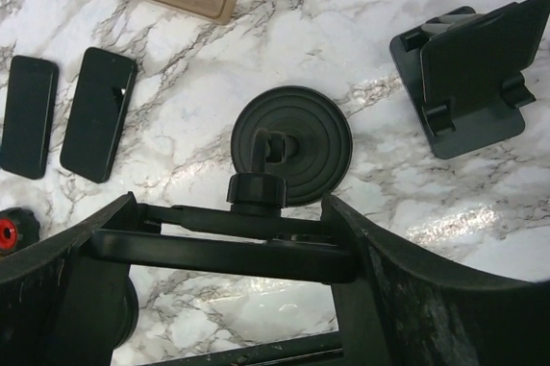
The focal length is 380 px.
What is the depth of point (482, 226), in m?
0.315
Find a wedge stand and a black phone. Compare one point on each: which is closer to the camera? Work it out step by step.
Wedge stand: at (468, 80), depth ≈ 24.7 cm
Black phone: at (224, 256), depth ≈ 9.3 cm
Compare the depths: 9.3 < 24.7
Answer: black phone
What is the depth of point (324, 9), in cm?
35.1
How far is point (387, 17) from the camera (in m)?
0.334
